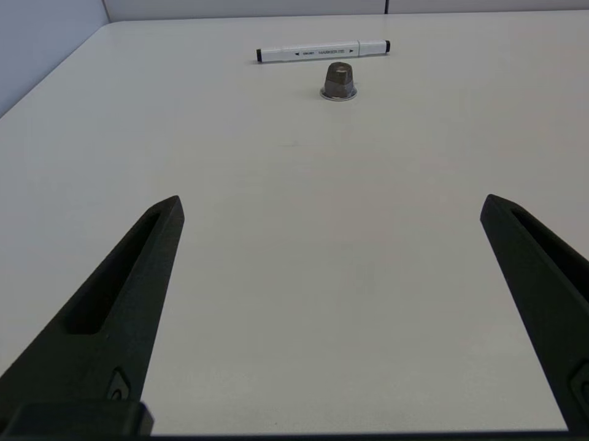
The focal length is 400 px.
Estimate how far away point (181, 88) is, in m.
0.415
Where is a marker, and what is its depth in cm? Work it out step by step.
Pixel: (360, 48)
Edge pixels: (257, 55), (389, 46)
Size in the image = √((389 − 257)² + (55 − 46)²) = 132 px
Physical size ≈ 15.3 cm
Distance from the camera = focal length × physical size / size in the image = 400 × 15.3 / 132 = 46.4 cm
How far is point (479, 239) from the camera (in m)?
0.245
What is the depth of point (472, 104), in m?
0.372
